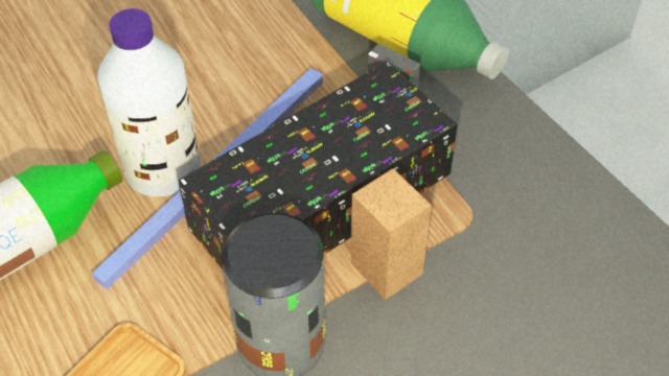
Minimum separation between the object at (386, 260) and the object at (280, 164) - 1.9 cm
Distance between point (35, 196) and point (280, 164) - 18.5 cm
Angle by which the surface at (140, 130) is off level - 90 deg
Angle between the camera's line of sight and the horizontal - 53 deg
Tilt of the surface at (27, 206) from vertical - 62 deg
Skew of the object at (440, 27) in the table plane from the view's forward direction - 51 deg
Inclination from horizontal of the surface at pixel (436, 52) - 79 deg
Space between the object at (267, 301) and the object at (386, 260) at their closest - 5.1 cm
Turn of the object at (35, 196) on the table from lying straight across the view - 40 deg
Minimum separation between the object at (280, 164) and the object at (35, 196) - 5.8 cm
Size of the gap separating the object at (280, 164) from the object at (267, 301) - 0.9 cm
